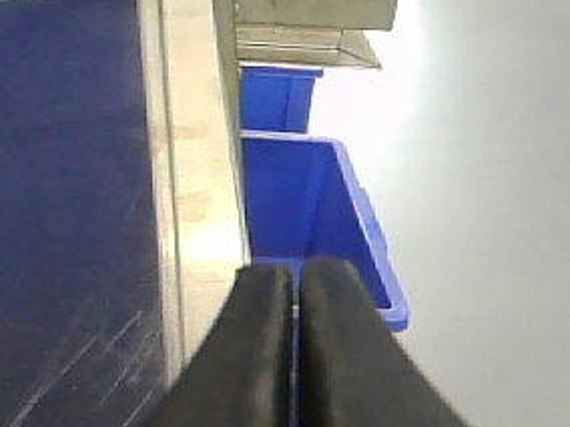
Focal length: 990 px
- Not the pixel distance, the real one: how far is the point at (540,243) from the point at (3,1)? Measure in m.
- 1.263 meters
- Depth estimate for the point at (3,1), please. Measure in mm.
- 613 millimeters
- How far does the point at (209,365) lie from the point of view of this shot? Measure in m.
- 0.094 meters
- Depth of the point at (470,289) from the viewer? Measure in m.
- 1.608 meters
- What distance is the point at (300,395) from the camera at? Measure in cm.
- 10.4 centimeters
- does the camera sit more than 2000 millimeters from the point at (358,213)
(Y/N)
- N
